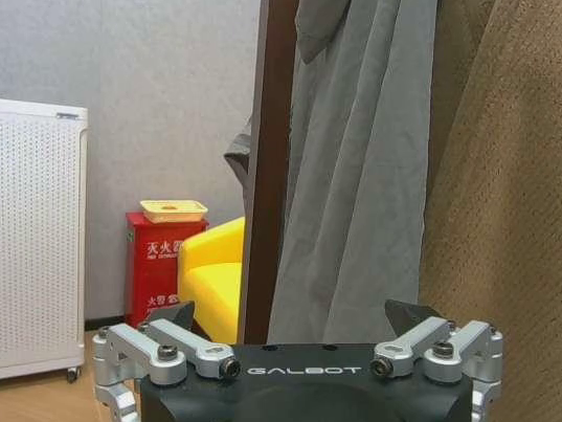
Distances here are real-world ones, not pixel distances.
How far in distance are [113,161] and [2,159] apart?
533mm

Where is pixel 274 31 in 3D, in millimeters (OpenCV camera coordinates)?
(-8, -229, 528)

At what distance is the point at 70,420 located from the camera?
1.445 metres

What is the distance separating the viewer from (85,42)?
173.8 centimetres

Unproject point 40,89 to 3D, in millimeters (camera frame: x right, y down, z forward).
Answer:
(-1020, -514, 1710)

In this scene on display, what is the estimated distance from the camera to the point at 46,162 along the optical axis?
4.780 feet

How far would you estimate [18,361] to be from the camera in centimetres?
154.2

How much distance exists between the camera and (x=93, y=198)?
73.54 inches

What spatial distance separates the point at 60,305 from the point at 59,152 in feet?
1.947

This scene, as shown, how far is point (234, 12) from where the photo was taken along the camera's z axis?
6.723 feet

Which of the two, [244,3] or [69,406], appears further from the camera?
[244,3]

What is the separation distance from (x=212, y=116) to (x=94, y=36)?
2.080ft

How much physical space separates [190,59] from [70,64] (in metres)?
0.536

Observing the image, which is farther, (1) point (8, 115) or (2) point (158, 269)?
(2) point (158, 269)

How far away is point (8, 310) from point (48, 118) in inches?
28.51

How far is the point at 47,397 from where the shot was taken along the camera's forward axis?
1.541 meters

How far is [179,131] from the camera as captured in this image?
201.5 centimetres

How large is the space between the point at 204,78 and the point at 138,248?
0.890 metres

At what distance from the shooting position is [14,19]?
1605 millimetres

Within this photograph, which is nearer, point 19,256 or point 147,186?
point 19,256

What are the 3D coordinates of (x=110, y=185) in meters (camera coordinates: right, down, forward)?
(-0.794, -0.116, 1.895)
